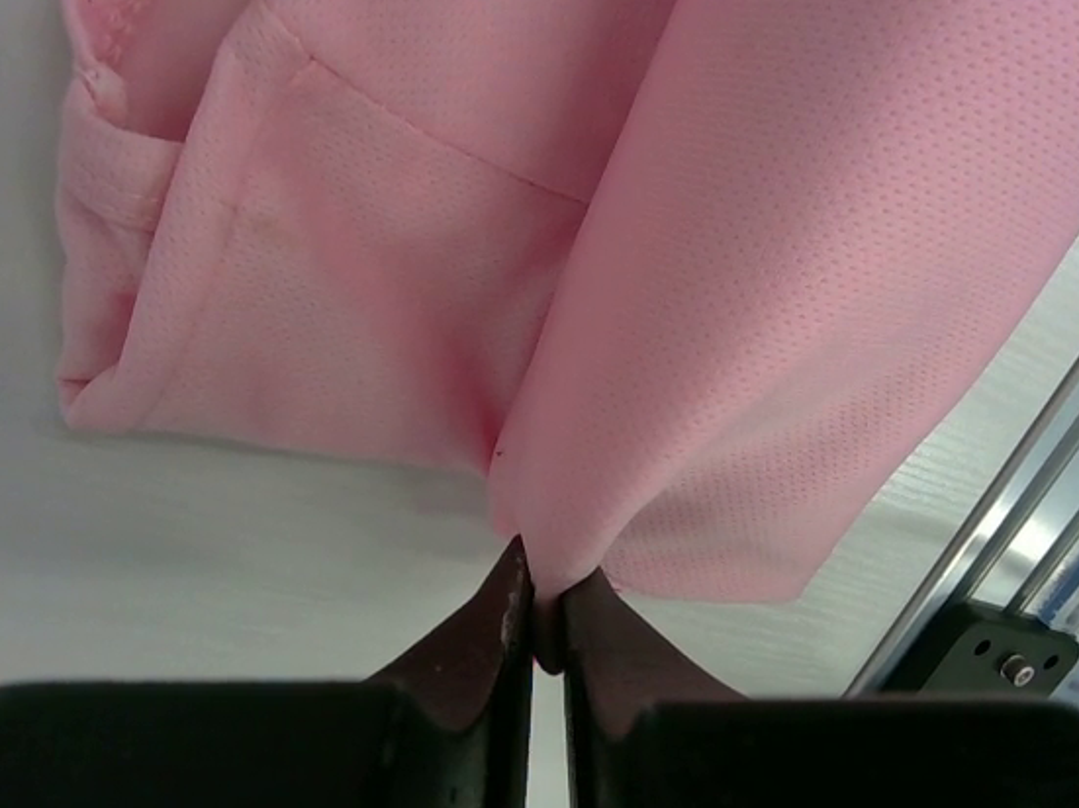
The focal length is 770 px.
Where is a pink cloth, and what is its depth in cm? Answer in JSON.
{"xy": [660, 255], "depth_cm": 11.0}
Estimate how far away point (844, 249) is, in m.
0.100
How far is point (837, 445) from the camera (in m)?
0.131
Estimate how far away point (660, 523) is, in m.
0.139
